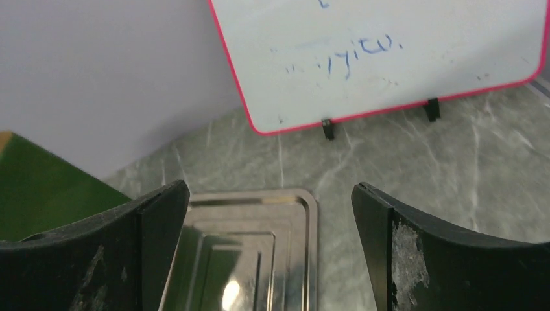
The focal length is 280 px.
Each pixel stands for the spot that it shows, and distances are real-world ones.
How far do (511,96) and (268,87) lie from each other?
13.80 inches

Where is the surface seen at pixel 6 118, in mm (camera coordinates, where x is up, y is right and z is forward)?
(58, -452, 461)

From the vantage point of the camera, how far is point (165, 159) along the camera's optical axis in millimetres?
574

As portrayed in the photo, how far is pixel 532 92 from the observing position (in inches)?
15.40

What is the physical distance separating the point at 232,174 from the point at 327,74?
232mm

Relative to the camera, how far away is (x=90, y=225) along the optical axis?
0.294 ft

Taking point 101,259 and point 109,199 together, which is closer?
point 101,259

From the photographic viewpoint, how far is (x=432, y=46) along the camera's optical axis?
0.375 meters

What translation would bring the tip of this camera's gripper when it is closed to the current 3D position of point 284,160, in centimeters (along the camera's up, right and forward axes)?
(0.8, 1.3, 32.5)

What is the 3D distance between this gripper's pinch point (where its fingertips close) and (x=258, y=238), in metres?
0.295

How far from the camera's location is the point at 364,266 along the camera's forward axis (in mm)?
358

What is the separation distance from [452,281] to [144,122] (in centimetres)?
57.4

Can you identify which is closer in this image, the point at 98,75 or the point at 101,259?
the point at 101,259

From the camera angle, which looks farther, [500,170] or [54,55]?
[54,55]

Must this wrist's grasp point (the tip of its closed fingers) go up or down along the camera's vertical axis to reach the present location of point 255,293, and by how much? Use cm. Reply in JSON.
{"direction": "down", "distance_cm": 17.2}

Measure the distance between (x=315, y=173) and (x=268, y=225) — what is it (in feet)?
0.356

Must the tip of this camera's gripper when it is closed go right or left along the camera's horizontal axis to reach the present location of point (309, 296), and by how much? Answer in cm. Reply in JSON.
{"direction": "right", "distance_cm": 4.3}

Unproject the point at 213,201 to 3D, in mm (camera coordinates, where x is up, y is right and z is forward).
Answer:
(-81, -114, 477)

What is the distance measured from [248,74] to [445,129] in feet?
0.995

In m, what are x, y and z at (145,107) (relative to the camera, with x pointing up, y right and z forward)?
(0.087, -0.250, 0.520)

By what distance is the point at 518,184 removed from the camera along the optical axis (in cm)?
34.3

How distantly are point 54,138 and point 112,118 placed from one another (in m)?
0.113

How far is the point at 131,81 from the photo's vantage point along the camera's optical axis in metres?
0.474

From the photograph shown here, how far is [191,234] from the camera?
46.3cm

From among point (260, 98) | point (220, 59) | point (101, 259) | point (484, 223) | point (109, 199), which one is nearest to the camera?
point (101, 259)

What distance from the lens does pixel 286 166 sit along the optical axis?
469 millimetres

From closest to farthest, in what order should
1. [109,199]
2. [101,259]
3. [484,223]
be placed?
[101,259] < [484,223] < [109,199]
